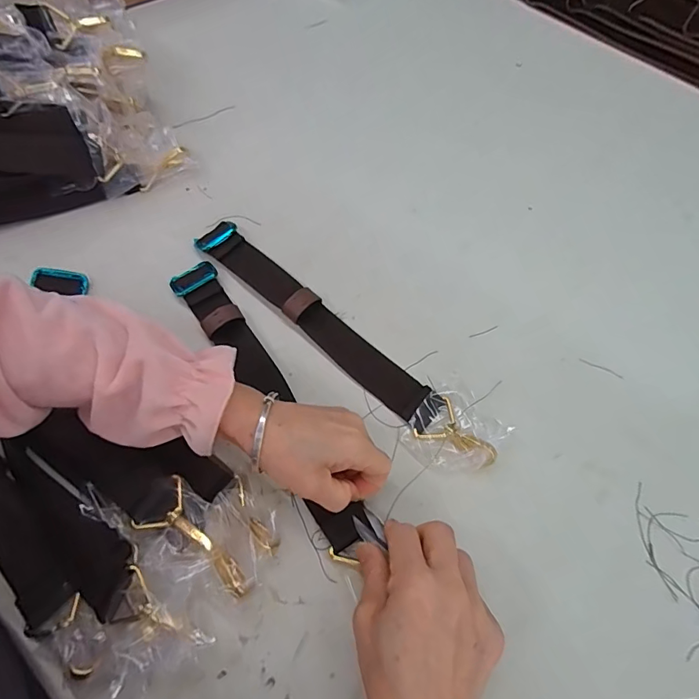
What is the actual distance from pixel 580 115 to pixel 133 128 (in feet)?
1.627

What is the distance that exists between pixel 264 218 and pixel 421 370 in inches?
9.00

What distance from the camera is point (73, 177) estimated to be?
437 mm

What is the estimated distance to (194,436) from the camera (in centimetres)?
27.2

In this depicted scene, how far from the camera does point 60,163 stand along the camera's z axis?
42.4 centimetres

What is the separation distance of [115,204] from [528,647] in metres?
0.542

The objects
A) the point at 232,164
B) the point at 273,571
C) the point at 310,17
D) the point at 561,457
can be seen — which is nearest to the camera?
the point at 273,571

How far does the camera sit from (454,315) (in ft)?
1.316

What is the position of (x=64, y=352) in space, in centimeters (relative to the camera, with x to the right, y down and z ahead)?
(-16.6, 0.2, 25.3)

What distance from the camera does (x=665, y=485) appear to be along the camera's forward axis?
331mm

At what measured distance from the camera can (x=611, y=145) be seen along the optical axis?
1.555ft

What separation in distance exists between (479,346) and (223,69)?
462 millimetres

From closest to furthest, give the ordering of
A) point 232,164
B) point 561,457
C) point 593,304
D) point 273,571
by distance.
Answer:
point 273,571 → point 561,457 → point 593,304 → point 232,164

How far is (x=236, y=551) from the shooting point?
0.300 m

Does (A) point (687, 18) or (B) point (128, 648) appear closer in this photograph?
(B) point (128, 648)

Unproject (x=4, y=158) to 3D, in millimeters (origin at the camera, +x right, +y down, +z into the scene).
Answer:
(-328, -182, 413)

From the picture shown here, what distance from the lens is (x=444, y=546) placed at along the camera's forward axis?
0.862 ft

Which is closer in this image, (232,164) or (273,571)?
(273,571)

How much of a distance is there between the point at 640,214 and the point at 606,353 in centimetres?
17.0

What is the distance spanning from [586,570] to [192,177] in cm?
50.9

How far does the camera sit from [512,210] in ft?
1.485

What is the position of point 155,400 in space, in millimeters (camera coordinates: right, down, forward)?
(-119, 31, 265)

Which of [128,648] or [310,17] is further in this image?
[310,17]
